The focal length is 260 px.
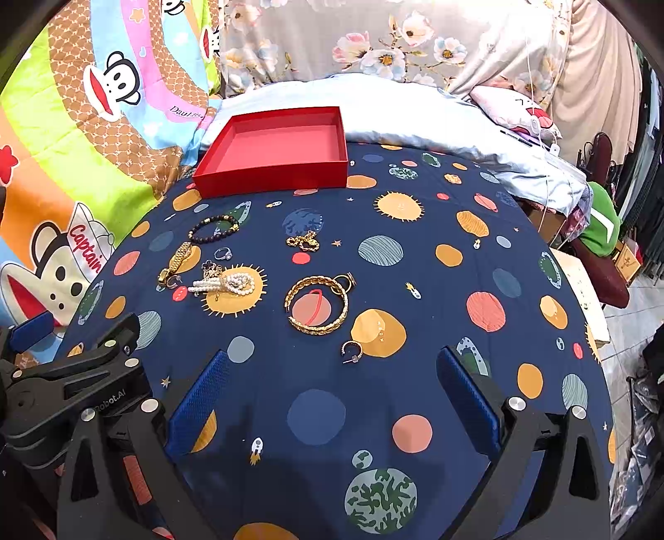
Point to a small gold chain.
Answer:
(304, 242)

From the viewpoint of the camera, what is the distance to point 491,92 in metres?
0.779

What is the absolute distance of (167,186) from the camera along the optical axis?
0.421m

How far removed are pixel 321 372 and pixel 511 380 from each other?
0.555ft

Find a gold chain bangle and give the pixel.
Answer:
(318, 305)

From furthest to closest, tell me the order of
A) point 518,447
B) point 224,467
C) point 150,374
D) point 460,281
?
point 460,281
point 150,374
point 224,467
point 518,447

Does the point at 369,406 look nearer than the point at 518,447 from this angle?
No

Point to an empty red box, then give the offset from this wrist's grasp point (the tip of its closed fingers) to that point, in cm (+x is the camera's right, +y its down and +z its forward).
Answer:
(276, 150), offset (-11.1, -28.5, 31.4)

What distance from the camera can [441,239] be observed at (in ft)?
0.970

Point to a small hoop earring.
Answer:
[353,351]

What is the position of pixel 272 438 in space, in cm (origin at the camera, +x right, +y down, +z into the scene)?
(-4.3, 11.4, 15.5)

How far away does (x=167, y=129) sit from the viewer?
452 millimetres

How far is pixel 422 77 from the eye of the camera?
36.78 inches

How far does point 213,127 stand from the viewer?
0.552m

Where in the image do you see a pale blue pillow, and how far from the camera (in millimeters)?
[394,112], 643 millimeters

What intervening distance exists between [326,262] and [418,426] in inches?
7.17

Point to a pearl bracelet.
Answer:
(226, 285)

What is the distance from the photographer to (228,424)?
0.160 m

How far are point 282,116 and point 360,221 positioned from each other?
0.352 meters

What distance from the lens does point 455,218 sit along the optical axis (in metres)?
0.326

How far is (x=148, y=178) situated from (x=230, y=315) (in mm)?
376

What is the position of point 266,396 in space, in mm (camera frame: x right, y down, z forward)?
(-51, 89, 177)

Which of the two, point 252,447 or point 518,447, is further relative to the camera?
point 252,447
